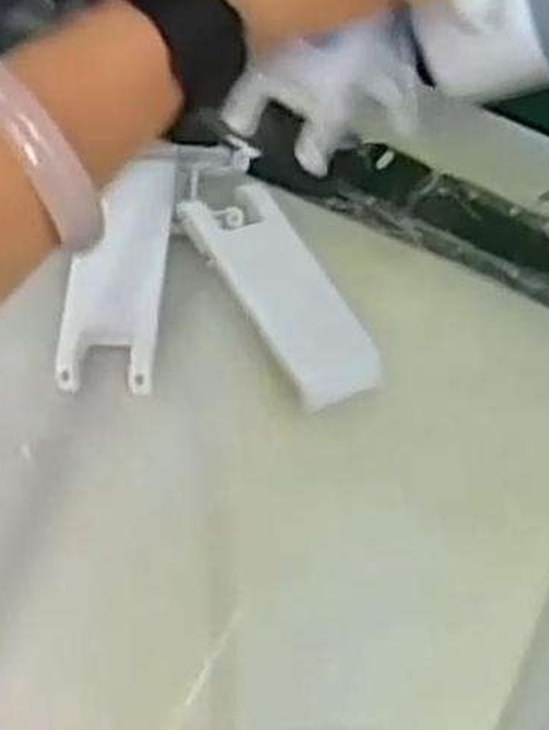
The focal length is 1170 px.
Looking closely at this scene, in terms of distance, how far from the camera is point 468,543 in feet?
1.470

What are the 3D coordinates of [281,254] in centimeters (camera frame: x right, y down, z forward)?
(0.2, -4.5, 47.7)

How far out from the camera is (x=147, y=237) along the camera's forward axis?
0.476 meters

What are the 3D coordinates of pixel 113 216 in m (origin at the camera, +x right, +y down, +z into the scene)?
(-0.067, -0.062, 0.481)

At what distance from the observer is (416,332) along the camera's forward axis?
473mm

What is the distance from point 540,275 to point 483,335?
0.055 meters

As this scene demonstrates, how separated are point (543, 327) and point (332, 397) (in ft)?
0.306

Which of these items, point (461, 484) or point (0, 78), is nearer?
point (0, 78)

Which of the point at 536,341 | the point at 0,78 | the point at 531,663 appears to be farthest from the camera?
the point at 536,341

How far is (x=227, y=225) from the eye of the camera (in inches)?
19.06

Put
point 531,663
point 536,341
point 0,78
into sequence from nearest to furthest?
point 0,78
point 531,663
point 536,341

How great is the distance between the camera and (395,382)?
467 millimetres

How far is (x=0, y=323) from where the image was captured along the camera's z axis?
46.3cm

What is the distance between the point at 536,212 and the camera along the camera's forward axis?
51.8 cm

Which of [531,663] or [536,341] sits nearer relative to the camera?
[531,663]

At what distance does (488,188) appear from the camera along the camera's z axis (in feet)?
1.718

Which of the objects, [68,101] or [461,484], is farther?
[461,484]

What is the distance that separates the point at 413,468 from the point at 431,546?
0.030 metres

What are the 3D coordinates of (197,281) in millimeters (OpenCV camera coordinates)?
(-32, -34, 476)

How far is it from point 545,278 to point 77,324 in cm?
20.0

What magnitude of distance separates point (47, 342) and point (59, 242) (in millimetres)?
124

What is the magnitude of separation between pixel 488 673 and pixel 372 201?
203 mm

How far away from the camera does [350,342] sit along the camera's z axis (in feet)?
1.536
